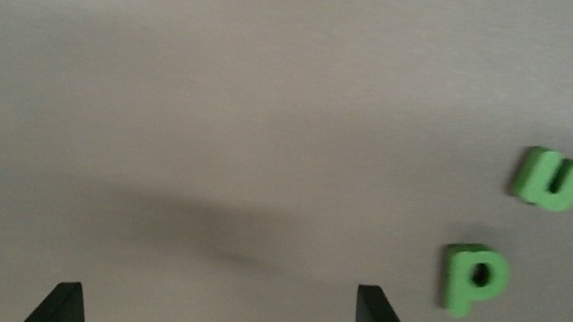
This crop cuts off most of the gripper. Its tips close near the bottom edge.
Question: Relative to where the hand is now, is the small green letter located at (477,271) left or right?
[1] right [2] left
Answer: [1] right

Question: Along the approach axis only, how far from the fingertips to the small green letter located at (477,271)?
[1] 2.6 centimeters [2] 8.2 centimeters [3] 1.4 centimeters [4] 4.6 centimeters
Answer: [4] 4.6 centimeters

